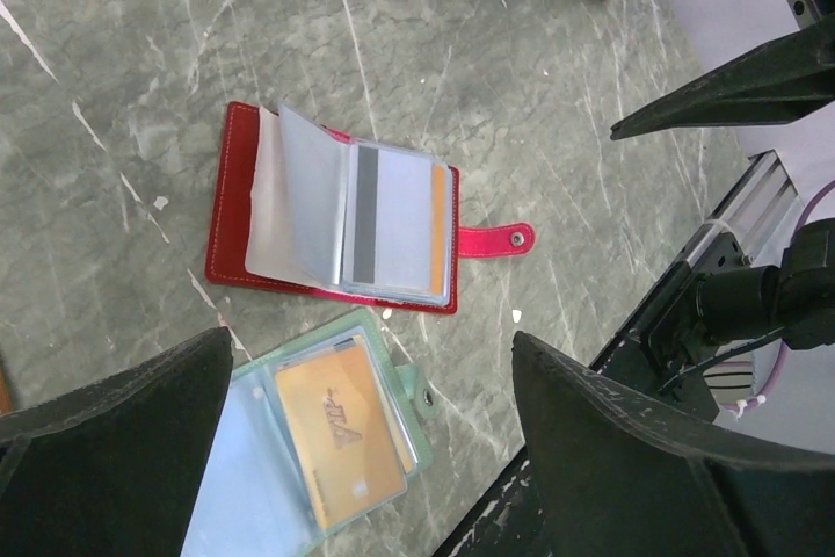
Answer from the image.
Query: Which direction and how far sideways to align the fingertips with the red card holder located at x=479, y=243? Roughly is fine.
Result: right by 7 centimetres
Query: lateral offset of the tan-orange credit card located at x=328, y=389 from the gripper fingers? Roughly is fine.
Result: left by 3 centimetres
Query: Would a 2.9 centimetres advance of the TCP along its approach vector fall short of the tan-orange credit card located at x=328, y=389?
Result: yes
Query: Work out how far the red card holder is from the camera's viewpoint. Roughly is fine.
Result: 35 centimetres
